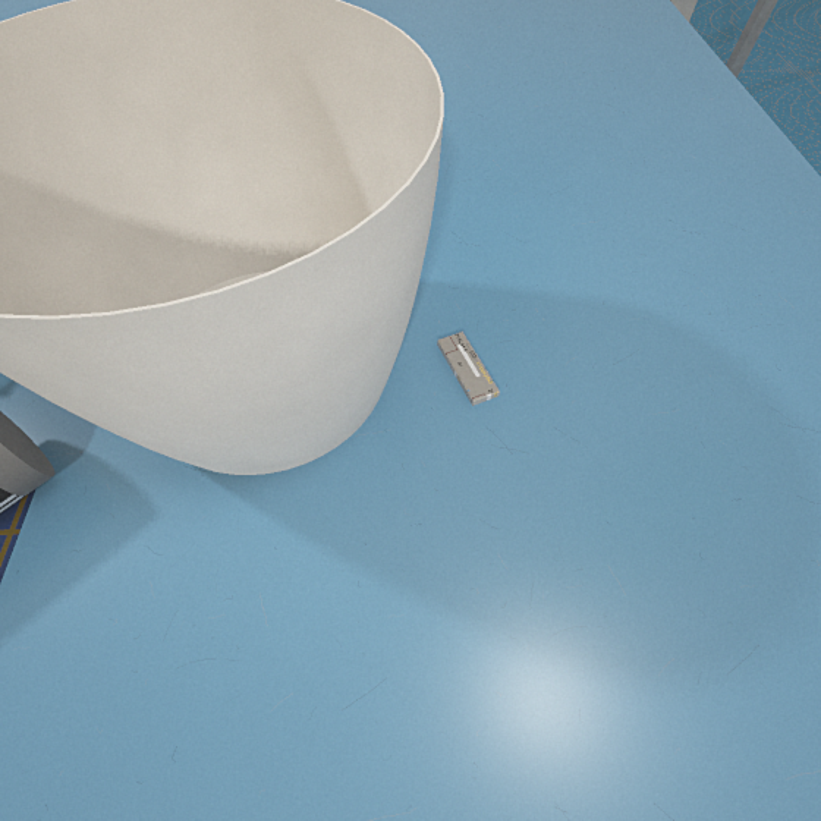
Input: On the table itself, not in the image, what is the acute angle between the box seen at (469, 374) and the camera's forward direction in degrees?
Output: 23
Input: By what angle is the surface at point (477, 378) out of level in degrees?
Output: 0
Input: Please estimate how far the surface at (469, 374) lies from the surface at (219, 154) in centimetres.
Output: 20
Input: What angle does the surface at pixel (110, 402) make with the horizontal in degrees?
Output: 84
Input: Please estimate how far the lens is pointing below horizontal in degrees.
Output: 59
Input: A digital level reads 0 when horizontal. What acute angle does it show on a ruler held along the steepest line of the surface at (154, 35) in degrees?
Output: 88
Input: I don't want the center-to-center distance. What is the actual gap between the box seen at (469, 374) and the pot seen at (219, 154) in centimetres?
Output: 3
